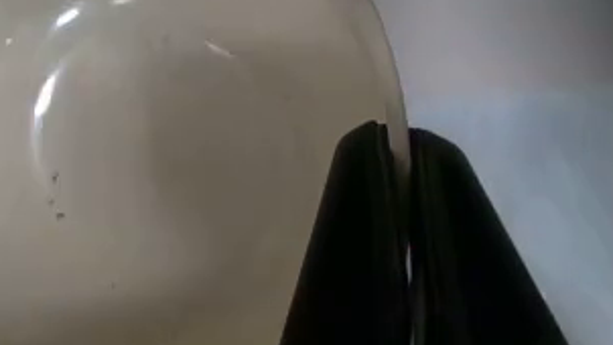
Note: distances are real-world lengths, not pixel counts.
Could you work out the distance between the spot at [29, 3] and the spot at [116, 19]? Reply in plain English. It comes to 1.9 centimetres.
Could you work out the distance between the spot at [112, 228] and the spot at [161, 230]? Reply in plain English. It comes to 1.2 centimetres.
Could you work out the distance between the spot at [163, 238] and the spot at [51, 70]? Reply in plain English. It comes to 5.0 centimetres.
How far is the spot at [163, 238] from where the picture was taken? Reply in plain English. Roughly 17.2 centimetres.
Please tell me the depth of the spot at [51, 70] as seen from the camera. Reply in plain English. Around 16.6 centimetres.
Estimate how far from the lens the spot at [29, 3] is. Reply in plain English. Estimated at 15.7 centimetres.
